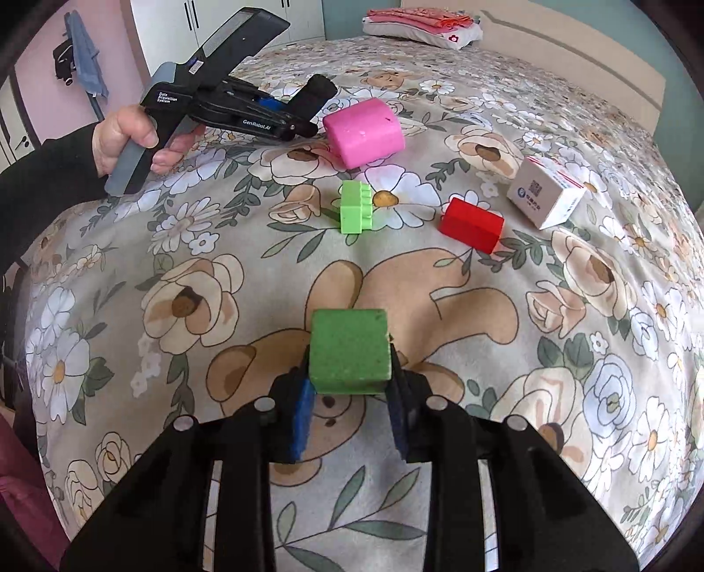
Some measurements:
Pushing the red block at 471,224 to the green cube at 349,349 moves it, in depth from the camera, closer
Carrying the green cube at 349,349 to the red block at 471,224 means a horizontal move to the right in the frame.
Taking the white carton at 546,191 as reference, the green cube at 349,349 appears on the left side in the photo.
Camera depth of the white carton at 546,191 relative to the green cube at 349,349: farther.
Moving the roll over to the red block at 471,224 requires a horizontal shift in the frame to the right.
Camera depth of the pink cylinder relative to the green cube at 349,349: farther.
